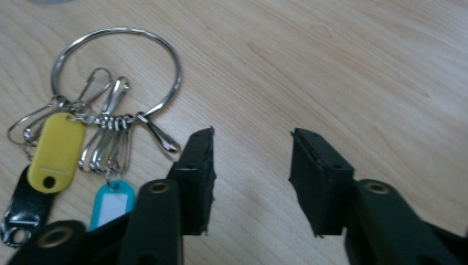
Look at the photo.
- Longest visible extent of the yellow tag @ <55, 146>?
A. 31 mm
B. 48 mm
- B
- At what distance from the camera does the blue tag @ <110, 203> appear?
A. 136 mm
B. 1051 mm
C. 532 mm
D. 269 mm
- A
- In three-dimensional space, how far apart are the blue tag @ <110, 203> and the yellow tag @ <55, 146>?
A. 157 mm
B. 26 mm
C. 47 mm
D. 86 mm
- C
